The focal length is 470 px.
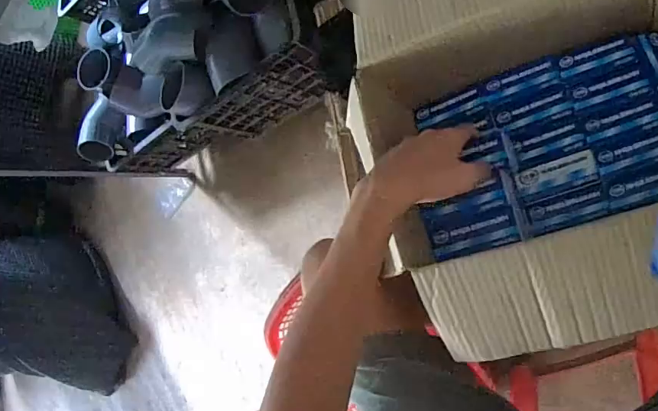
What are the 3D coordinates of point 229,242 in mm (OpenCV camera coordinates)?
(-275, 98, 1266)

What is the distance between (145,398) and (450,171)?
5.167ft

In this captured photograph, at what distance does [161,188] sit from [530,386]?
115.3cm

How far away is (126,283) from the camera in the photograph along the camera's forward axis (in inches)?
59.80

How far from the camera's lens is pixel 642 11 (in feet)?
1.325

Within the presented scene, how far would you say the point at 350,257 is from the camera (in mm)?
372

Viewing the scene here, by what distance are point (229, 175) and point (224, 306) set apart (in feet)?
1.143

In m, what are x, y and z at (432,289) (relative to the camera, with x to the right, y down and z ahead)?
(0.095, 0.079, 0.427)

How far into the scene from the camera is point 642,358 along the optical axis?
0.607 m

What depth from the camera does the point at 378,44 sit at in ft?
1.604

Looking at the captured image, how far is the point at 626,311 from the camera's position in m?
0.343

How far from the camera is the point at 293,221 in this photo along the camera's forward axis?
3.771 feet

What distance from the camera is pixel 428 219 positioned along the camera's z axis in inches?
20.21

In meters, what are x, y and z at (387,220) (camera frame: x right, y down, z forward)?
(0.049, 0.013, 0.393)

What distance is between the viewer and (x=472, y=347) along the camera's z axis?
1.393 ft
